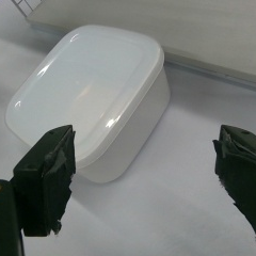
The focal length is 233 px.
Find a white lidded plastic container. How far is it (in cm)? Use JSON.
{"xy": [88, 100], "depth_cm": 17.6}
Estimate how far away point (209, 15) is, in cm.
24.1
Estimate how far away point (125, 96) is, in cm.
16.7
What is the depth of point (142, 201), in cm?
19.0
